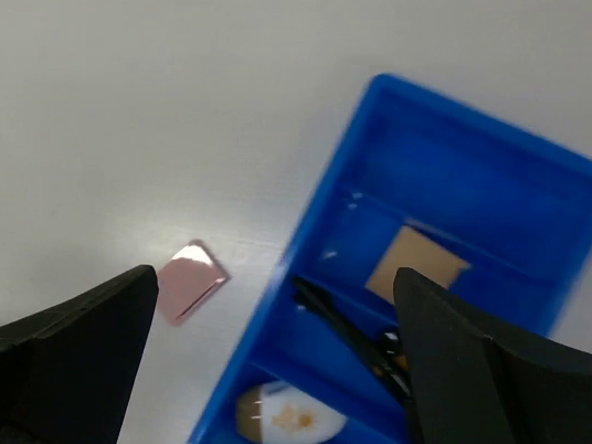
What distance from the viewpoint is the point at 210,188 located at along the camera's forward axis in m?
0.43

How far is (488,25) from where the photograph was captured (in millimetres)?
411

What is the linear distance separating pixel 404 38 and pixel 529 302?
26.6cm

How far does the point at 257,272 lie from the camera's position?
42.2 centimetres

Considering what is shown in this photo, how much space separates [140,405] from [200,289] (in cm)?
13.0

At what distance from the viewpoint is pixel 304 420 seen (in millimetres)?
380

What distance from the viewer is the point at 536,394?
0.06 m

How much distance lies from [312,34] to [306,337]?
0.30 meters

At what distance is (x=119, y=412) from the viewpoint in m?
0.12

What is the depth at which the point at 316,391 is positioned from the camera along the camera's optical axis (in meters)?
0.37

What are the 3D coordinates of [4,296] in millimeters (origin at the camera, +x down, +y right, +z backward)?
(80, -311, -454)

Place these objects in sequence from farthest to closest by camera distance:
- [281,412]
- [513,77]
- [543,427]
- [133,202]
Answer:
1. [133,202]
2. [513,77]
3. [281,412]
4. [543,427]

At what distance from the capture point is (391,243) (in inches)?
15.78

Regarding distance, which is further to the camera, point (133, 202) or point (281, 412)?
point (133, 202)

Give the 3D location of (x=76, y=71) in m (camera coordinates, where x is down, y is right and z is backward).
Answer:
(-0.163, -0.237, -0.462)

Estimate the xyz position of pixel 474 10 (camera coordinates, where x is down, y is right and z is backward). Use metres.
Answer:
(-0.203, 0.171, -0.414)

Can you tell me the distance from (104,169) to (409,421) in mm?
378

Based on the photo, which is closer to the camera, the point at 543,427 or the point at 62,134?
the point at 543,427

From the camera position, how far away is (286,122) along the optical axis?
429mm

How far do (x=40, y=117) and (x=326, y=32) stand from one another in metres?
0.32

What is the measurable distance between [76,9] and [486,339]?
1.765ft

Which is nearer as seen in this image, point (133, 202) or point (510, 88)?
point (510, 88)

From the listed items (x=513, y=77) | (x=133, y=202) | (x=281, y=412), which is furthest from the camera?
(x=133, y=202)
